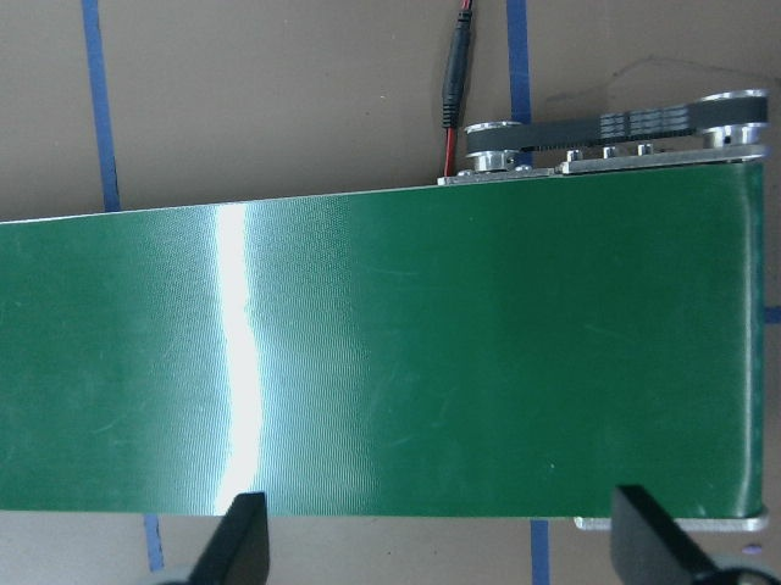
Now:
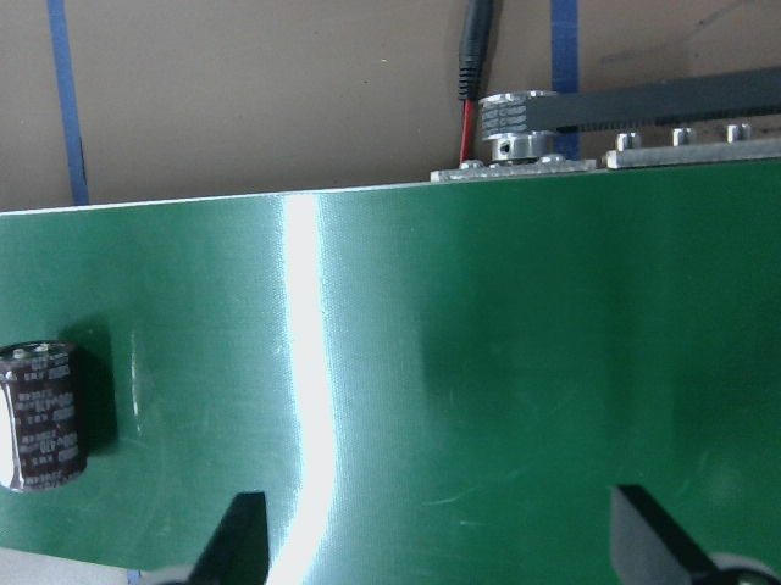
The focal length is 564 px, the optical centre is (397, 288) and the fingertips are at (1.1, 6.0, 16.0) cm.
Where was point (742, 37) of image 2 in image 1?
[646, 82]
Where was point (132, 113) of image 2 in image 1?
[163, 136]
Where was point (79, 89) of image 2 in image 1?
[115, 115]
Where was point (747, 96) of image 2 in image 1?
[655, 125]
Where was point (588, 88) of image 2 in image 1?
[537, 119]
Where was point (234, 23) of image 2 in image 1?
[258, 64]
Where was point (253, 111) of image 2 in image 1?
[272, 134]
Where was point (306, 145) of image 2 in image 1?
[318, 161]
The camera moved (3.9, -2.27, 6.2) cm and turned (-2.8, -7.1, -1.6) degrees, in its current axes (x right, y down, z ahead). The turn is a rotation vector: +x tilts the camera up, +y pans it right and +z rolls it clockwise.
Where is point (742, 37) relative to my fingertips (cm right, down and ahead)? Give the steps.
Match in image 1: (646, 82)
Lens distortion: small
Corrected for the turn = (646, 82) rotated by (2.8, 7.1, 1.6) degrees = (748, 44)
Disparity in y = 44 - 37 = 7 px, too small to triangulate
Estimated depth ≈ 20.3 cm
Right of the camera = (x - centre x) * depth / focal length = (742 - 397) * 20.3 / 564 = 12.4 cm
Down from the camera = (y - centre y) * depth / focal length = (37 - 288) * 20.3 / 564 = -9.0 cm
Offset = (right, down, depth) - fingertips = (12.4, -9.0, 20.3) - (1.1, 6.0, 16.0) = (11.3, -15.0, 4.3) cm
Would the fingertips close on that exact spot? no
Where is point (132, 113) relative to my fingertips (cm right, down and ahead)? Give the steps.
Match in image 1: (163, 136)
Lens distortion: small
Corrected for the turn = (163, 136) rotated by (2.8, 7.1, 1.6) degrees = (243, 108)
Disparity in x = 243 - 132 = 111 px
Pixels from centre = 243 - 397 = -154 px
Depth = (focal length * move right - pixels from centre * move ahead) / disparity = (564 * 3.9 - (-154) * 6.2) / 111 = (2199.6 - (-954.8)) / 111 = 3154.4 / 111 = 28.4 cm
Right of the camera = (x - centre x) * depth / focal length = (132 - 397) * 28.4 / 564 = -13.3 cm
Down from the camera = (y - centre y) * depth / focal length = (113 - 288) * 28.4 / 564 = -8.8 cm
Offset = (right, down, depth) - fingertips = (-13.3, -8.8, 28.4) - (1.1, 6.0, 16.0) = (-14.4, -14.8, 12.4) cm
Would the fingertips close on that exact spot? no
